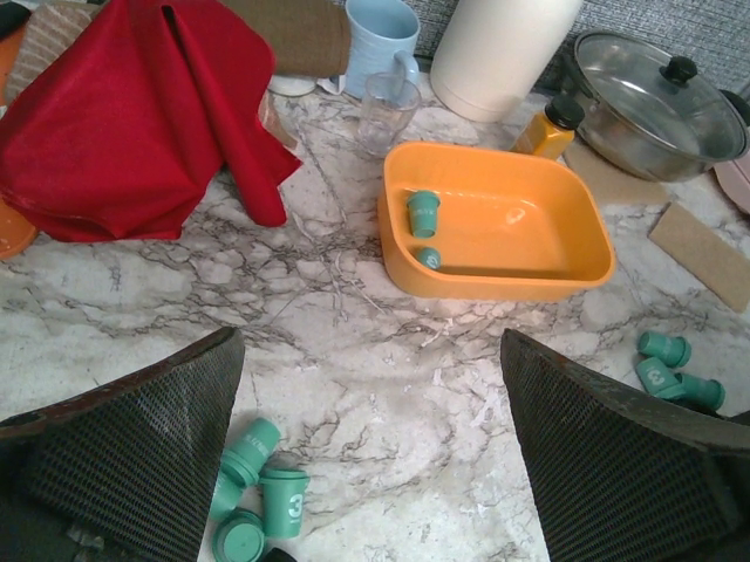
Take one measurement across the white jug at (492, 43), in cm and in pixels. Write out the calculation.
Actual span ~ 12.8 cm
Endpoints: (450, 22), (544, 69)
Apparent span = sqrt((544 - 450)**2 + (69 - 22)**2) = 105 px
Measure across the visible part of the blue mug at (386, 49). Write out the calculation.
Actual span ~ 7.3 cm
Endpoints: (351, 49), (414, 50)
Apparent span = sqrt((414 - 351)**2 + (50 - 49)**2) = 63 px
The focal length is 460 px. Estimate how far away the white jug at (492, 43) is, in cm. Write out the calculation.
Distance = focal length * actual span / apparent span = 460 * 12.8 / 105 = 56.1 cm
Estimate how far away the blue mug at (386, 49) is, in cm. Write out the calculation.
Distance = focal length * actual span / apparent span = 460 * 7.3 / 63 = 53.3 cm
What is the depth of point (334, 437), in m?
0.37
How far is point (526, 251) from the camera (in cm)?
52.6
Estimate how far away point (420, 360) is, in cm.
42.7
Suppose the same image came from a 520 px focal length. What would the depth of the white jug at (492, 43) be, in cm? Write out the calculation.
Distance = focal length * actual span / apparent span = 520 * 12.8 / 105 = 63.4 cm
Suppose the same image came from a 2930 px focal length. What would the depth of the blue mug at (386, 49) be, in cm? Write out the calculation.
Distance = focal length * actual span / apparent span = 2930 * 7.3 / 63 = 339.5 cm
